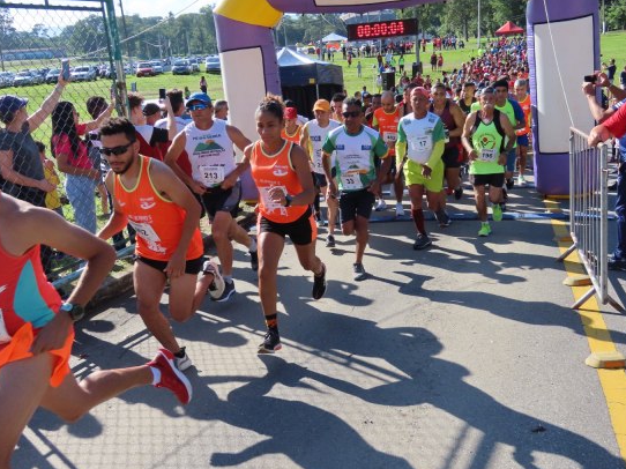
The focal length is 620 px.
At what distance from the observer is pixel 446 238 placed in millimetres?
7941

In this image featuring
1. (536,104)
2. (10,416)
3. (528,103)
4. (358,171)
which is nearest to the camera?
(10,416)

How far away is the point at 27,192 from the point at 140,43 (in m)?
56.7

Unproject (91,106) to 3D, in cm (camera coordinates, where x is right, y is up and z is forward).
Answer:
(-254, 147, 715)

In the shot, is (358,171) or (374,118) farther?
(374,118)

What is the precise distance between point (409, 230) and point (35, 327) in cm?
635

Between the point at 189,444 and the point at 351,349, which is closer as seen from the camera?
the point at 189,444

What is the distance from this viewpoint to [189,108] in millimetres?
6445

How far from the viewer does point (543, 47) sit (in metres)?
9.05

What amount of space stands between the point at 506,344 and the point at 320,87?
592 inches

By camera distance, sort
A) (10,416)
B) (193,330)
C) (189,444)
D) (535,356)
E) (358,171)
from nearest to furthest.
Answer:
1. (10,416)
2. (189,444)
3. (535,356)
4. (193,330)
5. (358,171)

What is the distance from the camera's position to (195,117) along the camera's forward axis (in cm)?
644

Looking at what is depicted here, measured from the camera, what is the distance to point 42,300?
2.83 meters

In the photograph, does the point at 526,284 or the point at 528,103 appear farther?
the point at 528,103

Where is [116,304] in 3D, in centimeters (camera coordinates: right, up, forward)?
(-200, -71, 637)

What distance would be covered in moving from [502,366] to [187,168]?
4.07 metres

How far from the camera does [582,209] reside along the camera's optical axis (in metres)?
6.18

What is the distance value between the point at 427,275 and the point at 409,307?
98 cm

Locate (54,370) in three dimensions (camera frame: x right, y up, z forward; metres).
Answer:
(-1.15, -0.60, 2.81)

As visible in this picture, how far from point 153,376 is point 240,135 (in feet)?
10.7

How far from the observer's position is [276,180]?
5091mm

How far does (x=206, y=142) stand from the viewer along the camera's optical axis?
21.6 ft

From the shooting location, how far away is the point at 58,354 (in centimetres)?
280
